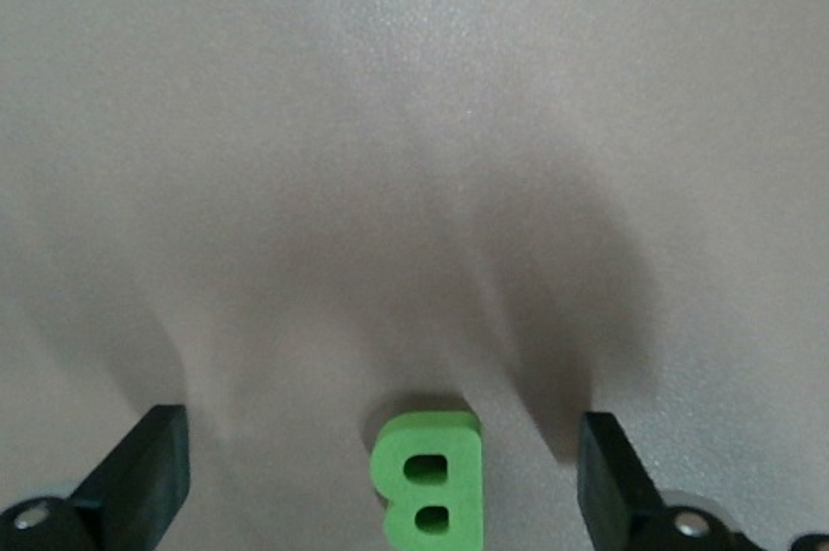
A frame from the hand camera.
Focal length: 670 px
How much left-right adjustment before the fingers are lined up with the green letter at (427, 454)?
right: 0.4 in
